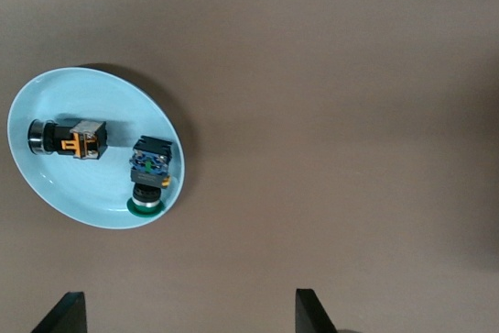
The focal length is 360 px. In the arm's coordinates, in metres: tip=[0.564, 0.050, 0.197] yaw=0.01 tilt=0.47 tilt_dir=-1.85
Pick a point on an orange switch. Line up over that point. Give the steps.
Orange switch: at (72, 139)
Going straight down, the gripper lands at: (234, 118)
Gap right in the image ≈ -0.148 m
Gap up in the image ≈ -0.012 m
Image right, in the arm's axes = (cos(yaw), sin(yaw)) = (cos(0.01), sin(0.01)) = (1.000, 0.010)
Image up, in the arm's axes = (-sin(yaw), cos(yaw)) = (-0.010, 1.000)
Move = gap right × image right + gap up × image up = -0.148 × (1.000, 0.010) + (-0.012) × (-0.010, 1.000) = (-0.148, -0.013) m
Target = tip + move = (0.564, 0.050) + (-0.148, -0.013) = (0.416, 0.037) m
Distance to move = √((-0.148)² + (-0.013)²) = 0.149 m
Lined up to begin with (within 0.02 m)? 0.149 ≥ 0.02, so no
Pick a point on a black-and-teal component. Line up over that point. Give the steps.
Black-and-teal component: at (150, 172)
Going straight down, the gripper lands at: (234, 118)
Gap right in the image ≈ -0.078 m
Gap up in the image ≈ -0.046 m
Image right, in the arm's axes = (cos(yaw), sin(yaw)) = (cos(0.01), sin(0.01)) = (1.000, 0.010)
Image up, in the arm's axes = (-sin(yaw), cos(yaw)) = (-0.010, 1.000)
Move = gap right × image right + gap up × image up = -0.078 × (1.000, 0.010) + (-0.046) × (-0.010, 1.000) = (-0.078, -0.047) m
Target = tip + move = (0.564, 0.050) + (-0.078, -0.047) = (0.486, 0.003) m
Distance to move = √((-0.078)² + (-0.047)²) = 0.091 m
Lined up to begin with (within 0.02 m)? 0.091 ≥ 0.02, so no
